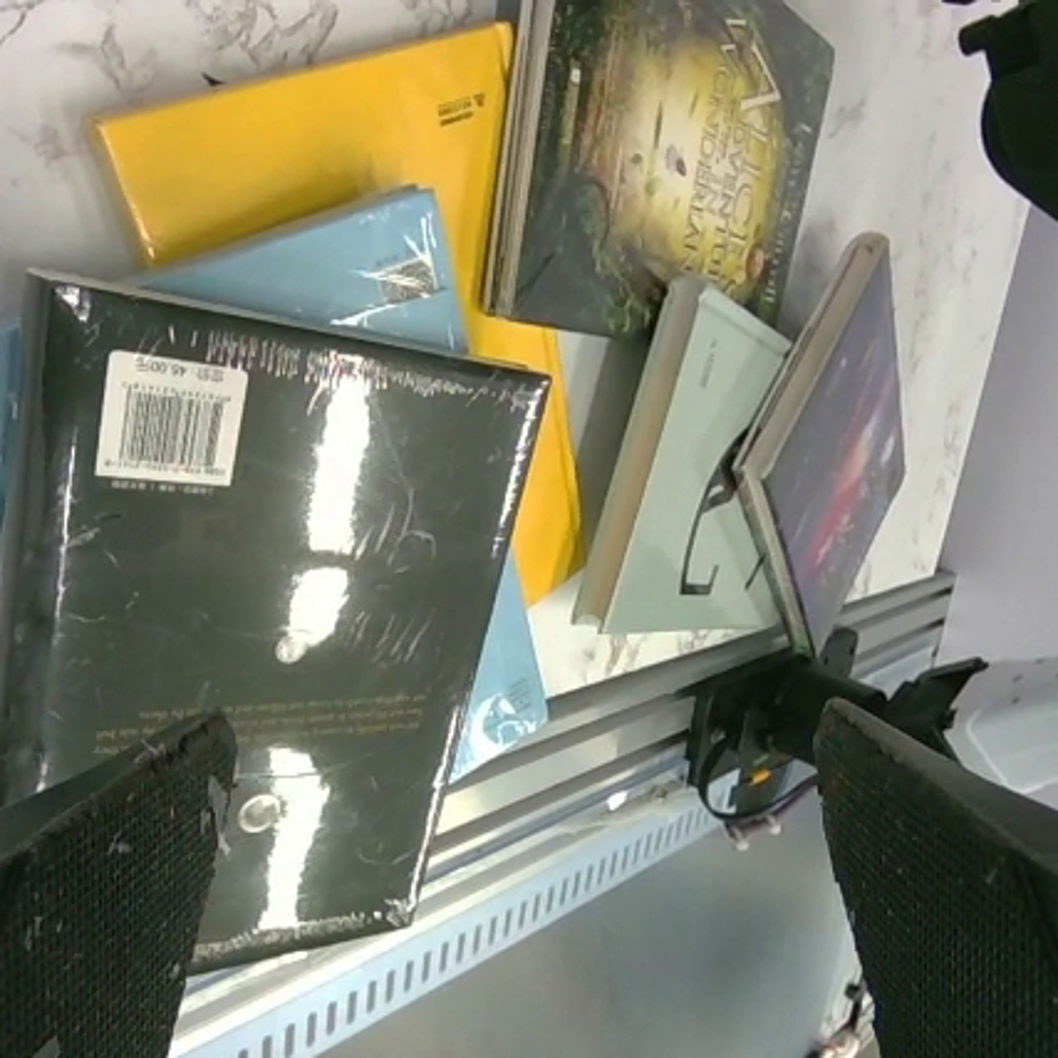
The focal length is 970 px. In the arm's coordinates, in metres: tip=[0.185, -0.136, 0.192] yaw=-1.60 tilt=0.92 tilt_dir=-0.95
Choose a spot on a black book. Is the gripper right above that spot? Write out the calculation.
Black book: at (263, 509)
Going straight down, the gripper lands at: (102, 524)
Offset right in the image: about 0.042 m
Offset up in the image: about -0.004 m
Image right, in the arm's axes = (cos(yaw), sin(yaw)) = (cos(-1.60), sin(-1.60)) = (-0.029, -1.000)
Image up, in the arm's axes = (-sin(yaw), cos(yaw)) = (1.000, -0.029)
Move = offset right * image right + offset up * image up = 0.042 * (-0.029, -1.000) + (-0.004) * (1.000, -0.029) = (-0.005, -0.042) m
Target = tip + move = (0.185, -0.136) + (-0.005, -0.042) = (0.180, -0.178) m
Distance to move = sqrt((-0.005)^2 + (-0.042)^2) = 0.042 m
Lined up (within 0.02 m)? 0.042 >= 0.02, so no
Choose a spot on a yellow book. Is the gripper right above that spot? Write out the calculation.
Yellow book: at (231, 162)
Going straight down, the gripper lands at: (102, 524)
Offset right in the image: about 0.060 m
Offset up in the image: about 0.086 m
Image right, in the arm's axes = (cos(yaw), sin(yaw)) = (cos(-1.60), sin(-1.60)) = (-0.029, -1.000)
Image up, in the arm's axes = (-sin(yaw), cos(yaw)) = (1.000, -0.029)
Move = offset right * image right + offset up * image up = 0.060 * (-0.029, -1.000) + 0.086 * (1.000, -0.029) = (0.084, -0.062) m
Target = tip + move = (0.185, -0.136) + (0.084, -0.062) = (0.269, -0.198) m
Distance to move = sqrt(0.084^2 + (-0.062)^2) = 0.104 m
Lined up (within 0.02 m)? 0.104 >= 0.02, so no
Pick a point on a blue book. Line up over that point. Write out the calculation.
Blue book: at (362, 266)
Going straight down, the gripper lands at: (102, 524)
Offset right in the image: about 0.086 m
Offset up in the image: about 0.059 m
Image right, in the arm's axes = (cos(yaw), sin(yaw)) = (cos(-1.60), sin(-1.60)) = (-0.029, -1.000)
Image up, in the arm's axes = (-sin(yaw), cos(yaw)) = (1.000, -0.029)
Move = offset right * image right + offset up * image up = 0.086 * (-0.029, -1.000) + 0.059 * (1.000, -0.029) = (0.057, -0.088) m
Target = tip + move = (0.185, -0.136) + (0.057, -0.088) = (0.242, -0.224) m
Distance to move = sqrt(0.057^2 + (-0.088)^2) = 0.105 m
Lined up before the move (within 0.02 m)? 0.105 >= 0.02, so no
